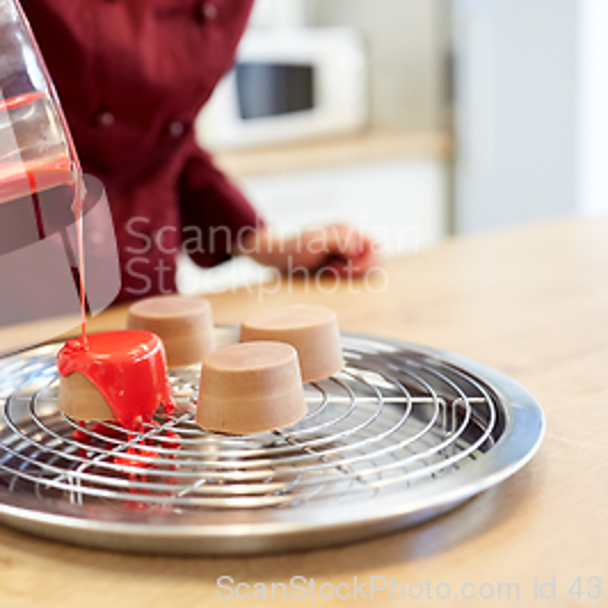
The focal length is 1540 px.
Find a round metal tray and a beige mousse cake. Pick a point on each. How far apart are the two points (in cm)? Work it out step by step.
Round metal tray: pixel (218, 478), depth ≈ 79.8 cm
Beige mousse cake: pixel (250, 389), depth ≈ 84.0 cm
Gap across the image ≈ 4.6 cm
Depth gap = 84.0 − 79.8 = 4.2 cm
Distance = √(gap across the image² + depth gap²) = √(4.6² + 4.2²) = 6.2 cm
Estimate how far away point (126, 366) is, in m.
0.870
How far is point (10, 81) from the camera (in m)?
0.860
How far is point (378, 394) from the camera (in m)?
0.910
